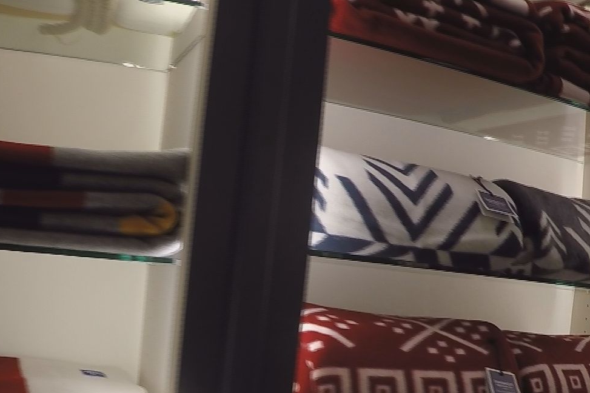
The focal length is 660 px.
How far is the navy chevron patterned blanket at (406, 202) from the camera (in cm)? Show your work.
Endpoints: (313, 198), (520, 226)
Actual size ~ 30.1 cm
Size in pixels = sqrt((520 - 313)**2 + (226 - 198)**2) = 209 px
Depth = focal length * actual size / size in pixels = 660 * 30.1 / 209 = 95.1 cm
